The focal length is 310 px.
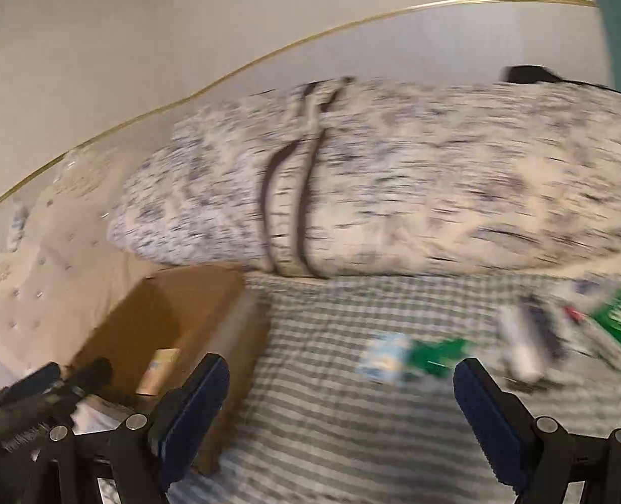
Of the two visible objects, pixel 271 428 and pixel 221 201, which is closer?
pixel 271 428

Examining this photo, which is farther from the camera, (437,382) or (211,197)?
(211,197)

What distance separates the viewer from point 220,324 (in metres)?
0.38

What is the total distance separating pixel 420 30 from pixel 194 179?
94.6cm

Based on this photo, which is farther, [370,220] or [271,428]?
[370,220]

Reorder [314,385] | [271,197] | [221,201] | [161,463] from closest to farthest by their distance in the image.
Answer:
[161,463]
[314,385]
[271,197]
[221,201]

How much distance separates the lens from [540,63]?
70.9 cm

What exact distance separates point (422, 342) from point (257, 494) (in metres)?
0.27

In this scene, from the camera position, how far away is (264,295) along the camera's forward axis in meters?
0.59

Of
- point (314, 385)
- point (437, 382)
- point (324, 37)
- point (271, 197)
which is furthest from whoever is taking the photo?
point (324, 37)

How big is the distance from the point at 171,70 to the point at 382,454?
198.7 cm

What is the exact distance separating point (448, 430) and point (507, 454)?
0.25 metres

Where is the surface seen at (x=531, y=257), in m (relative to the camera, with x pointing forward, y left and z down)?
(0.387, -0.335, 0.003)

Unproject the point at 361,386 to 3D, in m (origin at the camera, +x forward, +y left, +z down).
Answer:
(0.353, -0.061, 0.166)

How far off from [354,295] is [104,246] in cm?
114.7

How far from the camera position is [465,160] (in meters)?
0.46

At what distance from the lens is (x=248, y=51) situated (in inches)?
49.92

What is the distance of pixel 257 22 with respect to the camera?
3.816 feet

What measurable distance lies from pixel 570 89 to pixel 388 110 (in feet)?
1.54

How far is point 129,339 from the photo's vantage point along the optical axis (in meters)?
0.45

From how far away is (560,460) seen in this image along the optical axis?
44mm

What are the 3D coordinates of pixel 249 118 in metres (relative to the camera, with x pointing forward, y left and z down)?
(0.960, 0.210, -0.445)

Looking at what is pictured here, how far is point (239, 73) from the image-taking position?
136.5 centimetres
